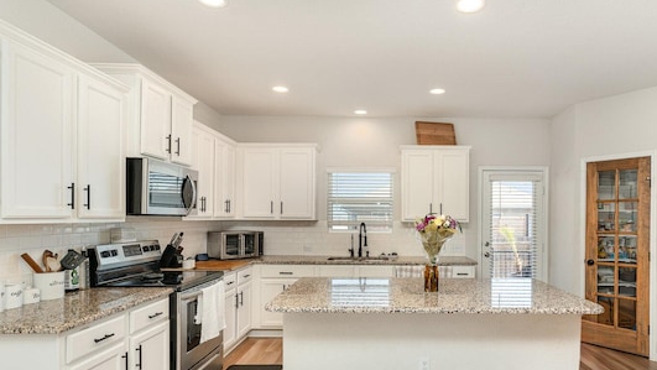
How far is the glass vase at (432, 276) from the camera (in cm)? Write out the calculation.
Opposite edges: (431, 264), (431, 292)
Physical span ≈ 19.9 cm
Span in the image = 292 - 264 = 28 px
Focal length ≈ 390 px
Depth = focal length · physical span / span in the image = 390 · 19.9 / 28 = 277.2 cm
